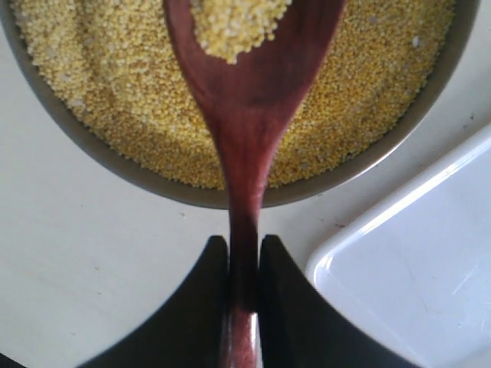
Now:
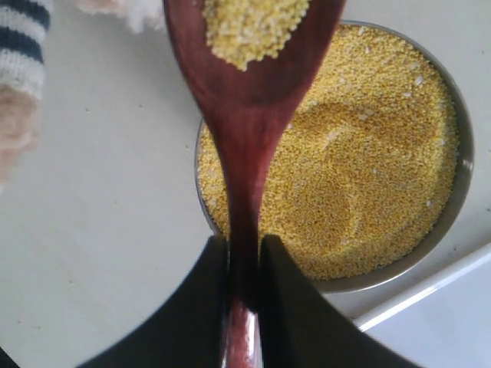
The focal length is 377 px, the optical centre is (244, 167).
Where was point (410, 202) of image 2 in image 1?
[385, 45]
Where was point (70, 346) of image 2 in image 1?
[13, 304]
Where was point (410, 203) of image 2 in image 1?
[385, 47]
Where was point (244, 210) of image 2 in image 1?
moved
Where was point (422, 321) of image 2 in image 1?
[433, 217]
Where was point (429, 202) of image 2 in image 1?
[416, 40]
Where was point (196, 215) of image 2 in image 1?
hidden
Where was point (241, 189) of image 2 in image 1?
moved
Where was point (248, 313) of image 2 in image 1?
moved
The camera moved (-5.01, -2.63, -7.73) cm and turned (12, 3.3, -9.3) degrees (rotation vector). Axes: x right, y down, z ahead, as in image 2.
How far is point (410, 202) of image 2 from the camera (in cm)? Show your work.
Match in image 1: (385, 45)
Lens distortion: small
With the camera's turn undone = (385, 45) rotated by (-12, -3.3, 9.3) degrees = (367, 150)
Parallax in y = 150 − 202 = -52 px
Pixels from centre = 150 − 167 = -17 px
Depth = (focal length × move down − pixels from centre × move ahead) ÷ parallax = (377 × (-2.63) − (-17) × (-7.73)) ÷ (-52) = (-991.51 − 131.41) ÷ (-52) = -1122.92 ÷ (-52) = 21.6 cm
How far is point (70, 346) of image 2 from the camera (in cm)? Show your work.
Match in image 1: (13, 304)
Lens distortion: small
With the camera's turn undone = (13, 304) rotated by (-12, -3.3, 9.3) degrees = (-72, 361)
Parallax in x = -72 − 70 = -142 px
Pixels from centre = -72 − 244 = -316 px
Depth = (focal length × move right − pixels from centre × move ahead) ÷ parallax = (377 × (-5.01) − (-316) × (-7.73)) ÷ (-142) = (-1888.77 − 2442.68) ÷ (-142) = -4331.45 ÷ (-142) = 30.5 cm
